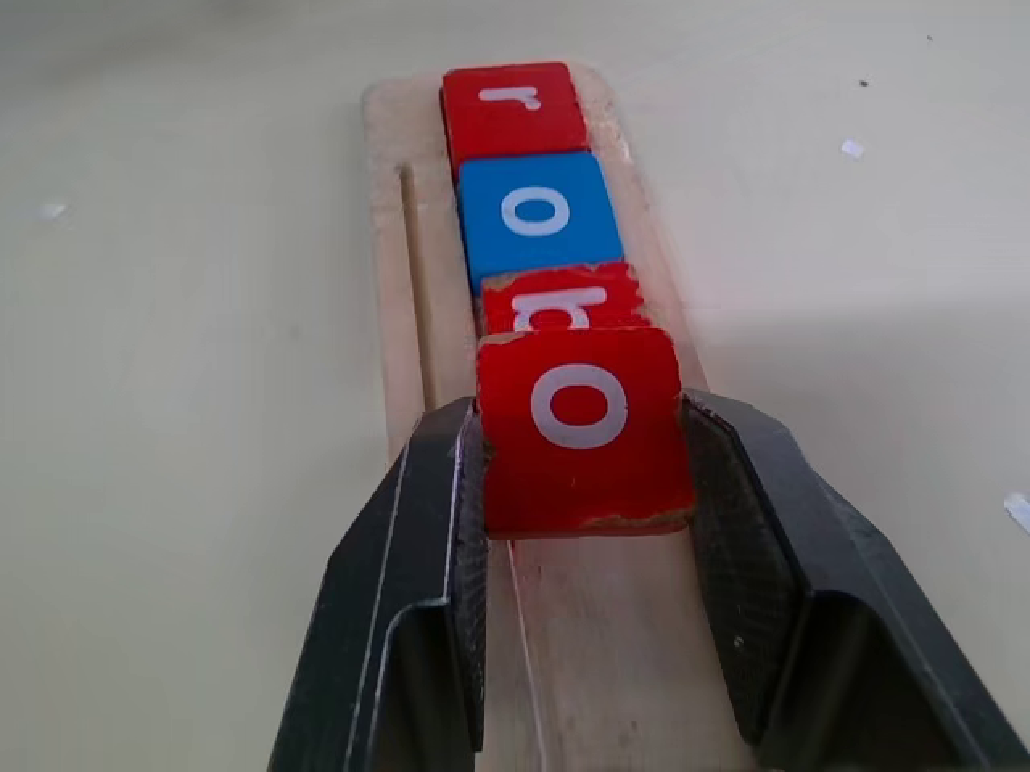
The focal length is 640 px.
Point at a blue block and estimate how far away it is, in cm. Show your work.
Position in the image: (535, 209)
Endpoints: (463, 229), (607, 195)
Size in pixels = sqrt((607 - 463)^2 + (229 - 195)^2) = 148 px
Actual size: about 3.2 cm
Depth = focal length * actual size / size in pixels = 640 * 3.2 / 148 = 13.8 cm
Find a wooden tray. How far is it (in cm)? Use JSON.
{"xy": [602, 663], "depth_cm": 9.7}
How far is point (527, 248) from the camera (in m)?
0.128
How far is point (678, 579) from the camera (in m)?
0.104
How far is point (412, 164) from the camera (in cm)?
14.7
